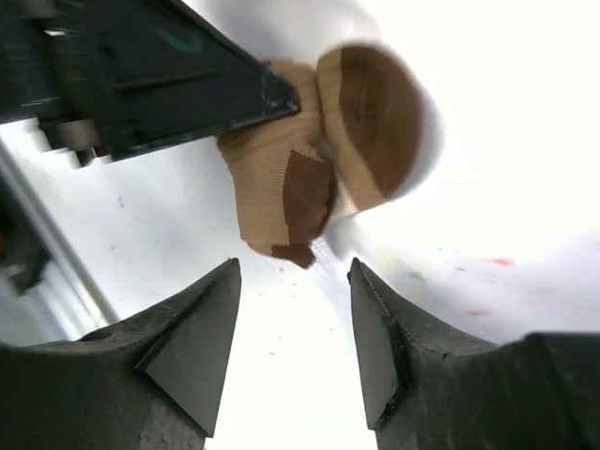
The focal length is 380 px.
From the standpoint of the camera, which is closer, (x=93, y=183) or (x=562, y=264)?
(x=562, y=264)

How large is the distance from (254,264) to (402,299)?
142 millimetres

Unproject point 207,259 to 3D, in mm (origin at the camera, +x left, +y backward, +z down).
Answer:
(62, -252, 23)

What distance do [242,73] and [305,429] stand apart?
0.205 meters

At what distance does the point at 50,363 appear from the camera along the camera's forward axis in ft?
0.145

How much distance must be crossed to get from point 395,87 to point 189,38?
0.278 ft

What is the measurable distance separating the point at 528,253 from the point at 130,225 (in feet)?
0.860

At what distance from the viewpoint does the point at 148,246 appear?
28.0 cm

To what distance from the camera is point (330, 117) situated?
0.177 metres

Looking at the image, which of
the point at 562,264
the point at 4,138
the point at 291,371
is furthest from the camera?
the point at 4,138

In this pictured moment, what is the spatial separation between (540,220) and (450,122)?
0.187ft

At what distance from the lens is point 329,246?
20.5 centimetres

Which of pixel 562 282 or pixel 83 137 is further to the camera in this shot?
pixel 562 282

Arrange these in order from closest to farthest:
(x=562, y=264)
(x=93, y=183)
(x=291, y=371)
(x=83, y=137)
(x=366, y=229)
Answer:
(x=83, y=137), (x=562, y=264), (x=366, y=229), (x=291, y=371), (x=93, y=183)

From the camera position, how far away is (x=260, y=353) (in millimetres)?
240

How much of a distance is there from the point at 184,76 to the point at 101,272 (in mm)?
231

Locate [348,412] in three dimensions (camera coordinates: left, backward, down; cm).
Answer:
(-2.8, -21.2, 10.7)

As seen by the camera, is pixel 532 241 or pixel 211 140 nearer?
pixel 532 241

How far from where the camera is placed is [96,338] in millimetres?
76

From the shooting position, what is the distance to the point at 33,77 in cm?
11.6

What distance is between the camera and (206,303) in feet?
0.339

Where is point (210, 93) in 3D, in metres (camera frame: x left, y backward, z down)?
(0.036, -0.151, -0.053)

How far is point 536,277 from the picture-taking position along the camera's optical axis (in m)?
0.157
